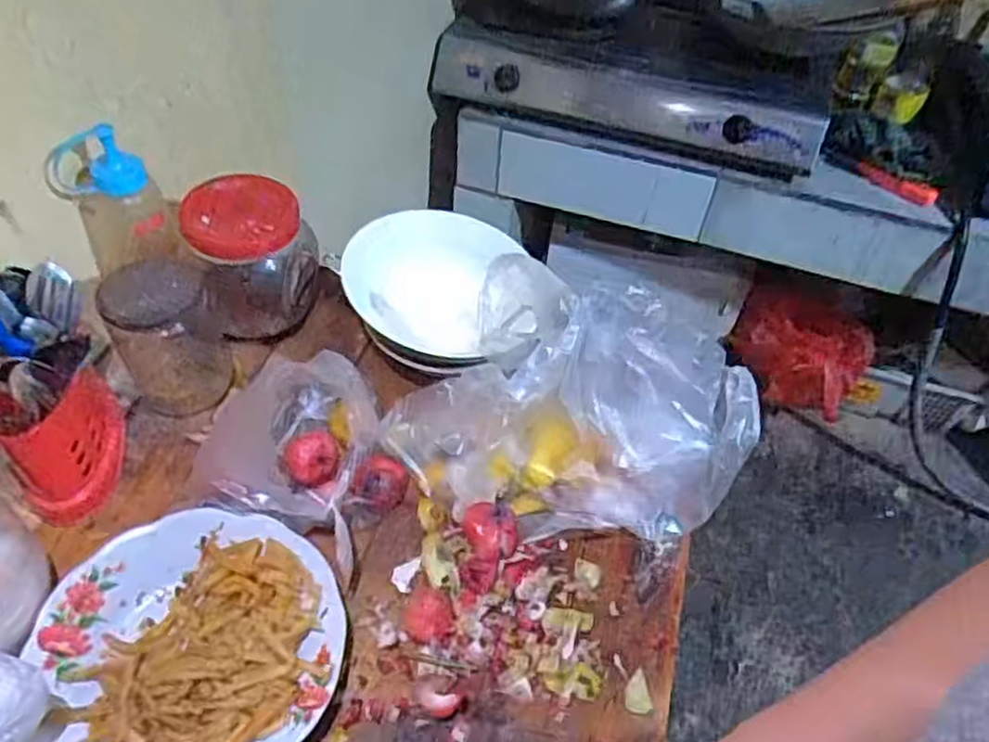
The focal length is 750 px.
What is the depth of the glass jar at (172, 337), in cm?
68.0
